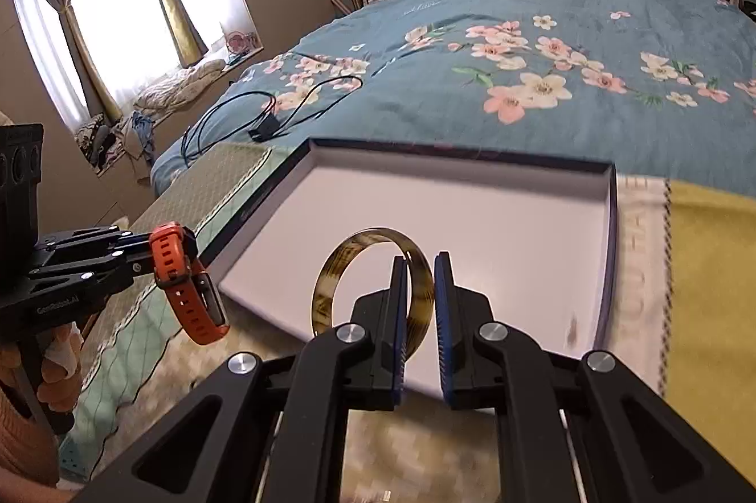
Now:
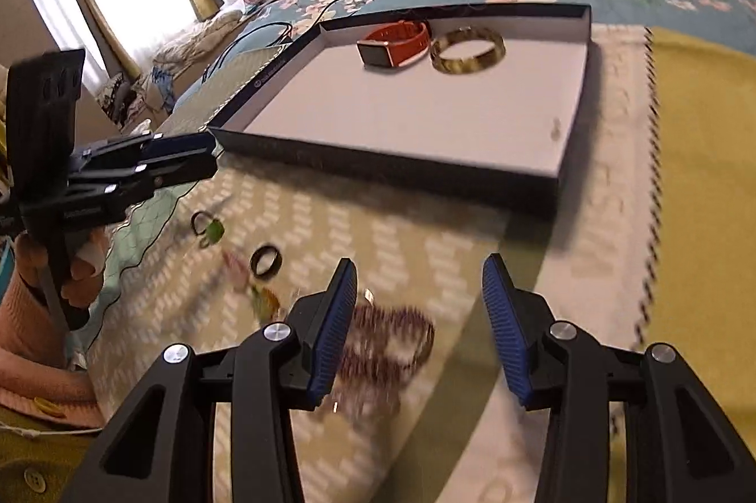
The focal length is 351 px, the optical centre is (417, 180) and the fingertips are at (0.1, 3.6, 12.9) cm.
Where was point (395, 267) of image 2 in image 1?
[417, 474]
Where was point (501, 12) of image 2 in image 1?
[515, 160]
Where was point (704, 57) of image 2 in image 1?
[721, 217]
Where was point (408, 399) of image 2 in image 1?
out of view
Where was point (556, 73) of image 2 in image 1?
[573, 249]
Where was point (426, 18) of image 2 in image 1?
[431, 154]
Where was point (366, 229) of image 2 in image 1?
[383, 434]
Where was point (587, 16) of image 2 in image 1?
[608, 173]
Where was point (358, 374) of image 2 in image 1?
out of view
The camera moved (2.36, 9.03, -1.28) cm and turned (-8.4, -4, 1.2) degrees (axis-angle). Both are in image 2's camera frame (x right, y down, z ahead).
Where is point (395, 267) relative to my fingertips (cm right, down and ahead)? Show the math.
Same point in image 1: (417, 474)
Lens distortion: too large to triangulate
Depth by eye ≈ 16.8 cm
Right of the camera = (x − centre x) × depth ÷ focal length = (395 − 417) × 16.8 ÷ 351 = -1.1 cm
Down from the camera = (y − centre y) × depth ÷ focal length = (267 − 180) × 16.8 ÷ 351 = 4.2 cm
Offset = (right, down, depth) − fingertips = (-1.1, 4.2, 16.8) − (0.1, 3.6, 12.9) = (-1.2, 0.6, 3.9) cm
Between the fingers? no
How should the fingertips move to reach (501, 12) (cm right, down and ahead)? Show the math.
Same point in image 1: (515, 160)
Lens distortion: too large to triangulate
Depth by eye ≈ 27.2 cm
Right of the camera ≈ 7.2 cm
Down from the camera ≈ -14.6 cm
Offset = (right, down, depth) − fingertips = (7.2, -14.6, 27.2) − (0.1, 3.6, 12.9) = (7.1, -18.2, 14.3) cm
Between the fingers? no
